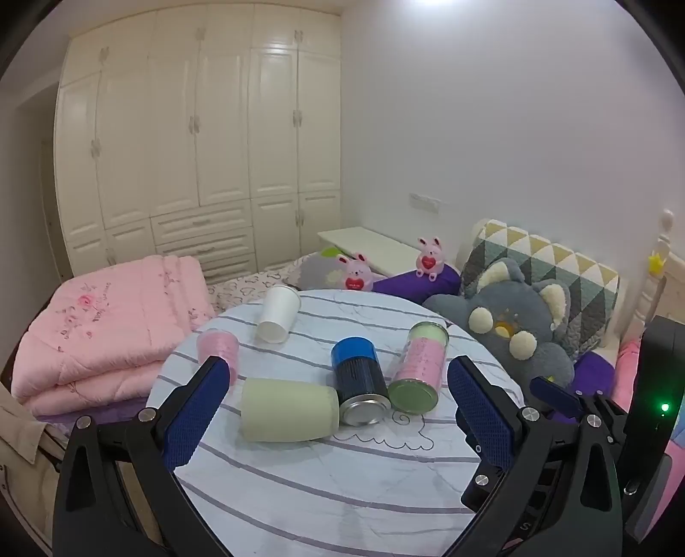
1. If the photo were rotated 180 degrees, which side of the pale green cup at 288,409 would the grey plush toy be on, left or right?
left
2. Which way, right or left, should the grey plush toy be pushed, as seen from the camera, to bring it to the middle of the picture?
left
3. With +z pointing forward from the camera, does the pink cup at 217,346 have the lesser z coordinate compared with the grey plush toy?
yes
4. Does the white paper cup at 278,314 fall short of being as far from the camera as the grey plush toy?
yes
